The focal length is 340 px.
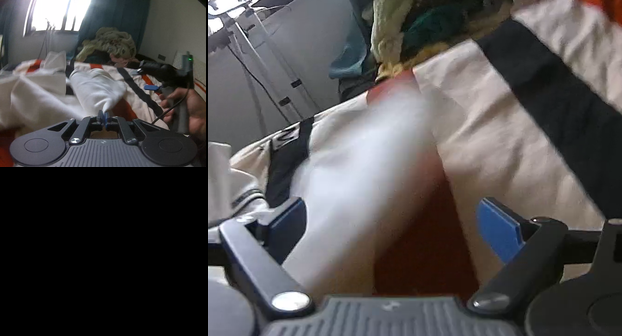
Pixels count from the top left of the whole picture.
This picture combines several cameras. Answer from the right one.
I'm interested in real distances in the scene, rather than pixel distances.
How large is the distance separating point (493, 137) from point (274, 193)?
1.144 ft

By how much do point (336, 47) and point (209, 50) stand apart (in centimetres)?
74.2

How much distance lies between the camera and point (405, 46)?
1.172m

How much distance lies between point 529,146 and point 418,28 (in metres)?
0.902

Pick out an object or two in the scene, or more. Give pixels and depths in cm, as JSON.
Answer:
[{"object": "bed", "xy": [549, 112], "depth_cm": 37.0}]

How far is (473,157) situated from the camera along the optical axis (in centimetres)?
37.5

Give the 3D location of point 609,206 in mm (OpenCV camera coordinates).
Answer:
(159, 36, 250)

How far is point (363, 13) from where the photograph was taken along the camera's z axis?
137.2cm

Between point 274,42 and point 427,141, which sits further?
point 274,42

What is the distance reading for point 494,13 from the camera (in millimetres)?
1095

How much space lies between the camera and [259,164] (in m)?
0.584

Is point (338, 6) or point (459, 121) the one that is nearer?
point (459, 121)

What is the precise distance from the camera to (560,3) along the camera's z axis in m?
0.503

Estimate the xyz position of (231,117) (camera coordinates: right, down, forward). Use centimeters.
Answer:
(-98.0, -24.9, 164.4)

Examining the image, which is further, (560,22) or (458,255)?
(560,22)

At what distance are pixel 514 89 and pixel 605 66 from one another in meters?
0.127

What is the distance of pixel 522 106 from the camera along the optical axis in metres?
0.398

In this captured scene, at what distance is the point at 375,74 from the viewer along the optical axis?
1.303m
